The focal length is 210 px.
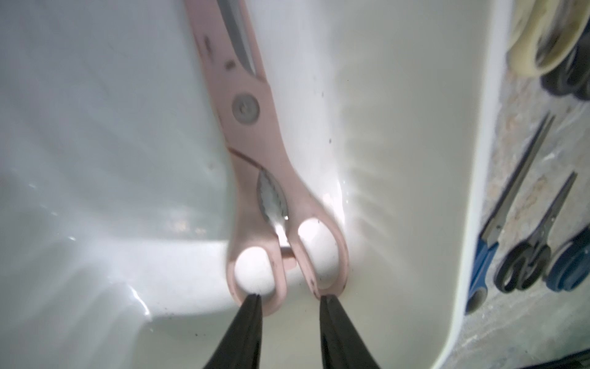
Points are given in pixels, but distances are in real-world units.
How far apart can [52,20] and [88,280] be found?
3.76 inches

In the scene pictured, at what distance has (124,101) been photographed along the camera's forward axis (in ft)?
0.26

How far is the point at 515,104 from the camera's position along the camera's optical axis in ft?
0.48

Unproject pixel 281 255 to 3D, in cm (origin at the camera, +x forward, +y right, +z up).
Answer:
(12.8, -0.6, -4.0)

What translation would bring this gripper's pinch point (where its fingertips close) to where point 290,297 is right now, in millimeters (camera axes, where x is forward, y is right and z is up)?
(52, -1, -24)

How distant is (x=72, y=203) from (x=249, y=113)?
8.0 cm

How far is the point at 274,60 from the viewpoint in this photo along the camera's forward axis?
3.44 inches

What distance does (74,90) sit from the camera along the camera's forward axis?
0.07 m

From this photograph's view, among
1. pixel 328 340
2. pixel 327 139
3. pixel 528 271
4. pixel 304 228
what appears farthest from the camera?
pixel 528 271

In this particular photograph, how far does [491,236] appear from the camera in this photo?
0.19 metres

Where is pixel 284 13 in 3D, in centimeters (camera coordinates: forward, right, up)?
(8.1, -0.3, 6.4)

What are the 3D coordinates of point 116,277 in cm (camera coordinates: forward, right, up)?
(10.3, -8.8, -4.3)

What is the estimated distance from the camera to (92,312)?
0.10 m

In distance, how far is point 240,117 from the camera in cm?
9.1

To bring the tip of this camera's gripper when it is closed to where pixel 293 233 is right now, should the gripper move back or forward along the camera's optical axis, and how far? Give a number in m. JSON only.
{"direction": "forward", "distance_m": 0.027}

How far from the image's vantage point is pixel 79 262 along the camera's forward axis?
0.09 m

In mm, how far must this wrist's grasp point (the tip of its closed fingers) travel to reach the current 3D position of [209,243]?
53

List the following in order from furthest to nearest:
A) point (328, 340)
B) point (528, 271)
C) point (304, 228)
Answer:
point (528, 271) > point (304, 228) > point (328, 340)

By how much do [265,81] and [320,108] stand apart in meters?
0.03

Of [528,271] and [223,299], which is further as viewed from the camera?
[528,271]

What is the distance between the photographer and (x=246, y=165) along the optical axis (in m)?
0.10

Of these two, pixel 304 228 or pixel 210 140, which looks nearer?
pixel 210 140

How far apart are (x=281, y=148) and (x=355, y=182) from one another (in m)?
0.04

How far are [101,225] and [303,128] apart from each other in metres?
0.10

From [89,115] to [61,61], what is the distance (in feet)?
0.06

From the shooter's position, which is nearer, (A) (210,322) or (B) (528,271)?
(A) (210,322)

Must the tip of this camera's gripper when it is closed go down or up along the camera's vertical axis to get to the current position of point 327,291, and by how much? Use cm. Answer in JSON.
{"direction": "down", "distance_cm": 2.1}
